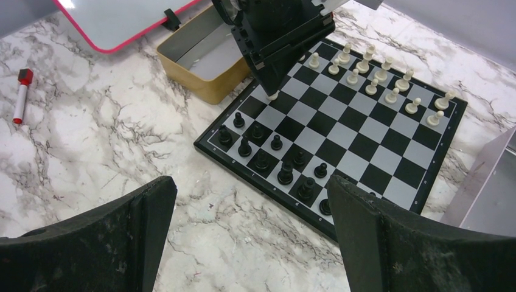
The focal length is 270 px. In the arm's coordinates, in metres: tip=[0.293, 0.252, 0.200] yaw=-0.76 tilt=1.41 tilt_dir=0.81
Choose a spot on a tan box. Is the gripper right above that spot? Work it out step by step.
Tan box: at (203, 62)
Where the gripper would land: (255, 244)
Offset right in the image ≈ -0.088 m
Offset up in the image ≈ 0.292 m
Image right, in the arm's axes = (cos(yaw), sin(yaw)) = (cos(-0.76), sin(-0.76)) = (0.725, -0.689)
Image up, in the arm's axes = (-sin(yaw), cos(yaw)) = (0.689, 0.725)
Move = offset right × image right + offset up × image up = -0.088 × (0.725, -0.689) + 0.292 × (0.689, 0.725) = (0.137, 0.272) m
New position = tip + move = (0.293, 0.252) + (0.137, 0.272) = (0.430, 0.524) m
Length of the move = √(0.137² + 0.272²) = 0.305 m
Lined up (within 0.02 m)? 0.305 ≥ 0.02, so no
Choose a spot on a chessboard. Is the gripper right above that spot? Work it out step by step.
Chessboard: at (338, 128)
Where the gripper would land: (255, 244)
Offset right in the image ≈ 0.113 m
Offset up in the image ≈ 0.148 m
Image right, in the arm's axes = (cos(yaw), sin(yaw)) = (cos(-0.76), sin(-0.76)) = (0.725, -0.689)
Image up, in the arm's axes = (-sin(yaw), cos(yaw)) = (0.689, 0.725)
Move = offset right × image right + offset up × image up = 0.113 × (0.725, -0.689) + 0.148 × (0.689, 0.725) = (0.184, 0.029) m
New position = tip + move = (0.293, 0.252) + (0.184, 0.029) = (0.477, 0.281) m
Length of the move = √(0.184² + 0.029²) = 0.186 m
Lined up (within 0.02 m)? 0.186 ≥ 0.02, so no
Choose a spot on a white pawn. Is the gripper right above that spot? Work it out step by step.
White pawn: at (411, 107)
Where the gripper would land: (255, 244)
Offset right in the image ≈ 0.220 m
Offset up in the image ≈ 0.177 m
Image right, in the arm's axes = (cos(yaw), sin(yaw)) = (cos(-0.76), sin(-0.76)) = (0.725, -0.689)
Image up, in the arm's axes = (-sin(yaw), cos(yaw)) = (0.689, 0.725)
Move = offset right × image right + offset up × image up = 0.220 × (0.725, -0.689) + 0.177 × (0.689, 0.725) = (0.281, -0.023) m
New position = tip + move = (0.293, 0.252) + (0.281, -0.023) = (0.574, 0.229) m
Length of the move = √(0.281² + (-0.023)²) = 0.282 m
Lined up (within 0.02 m)? 0.282 ≥ 0.02, so no
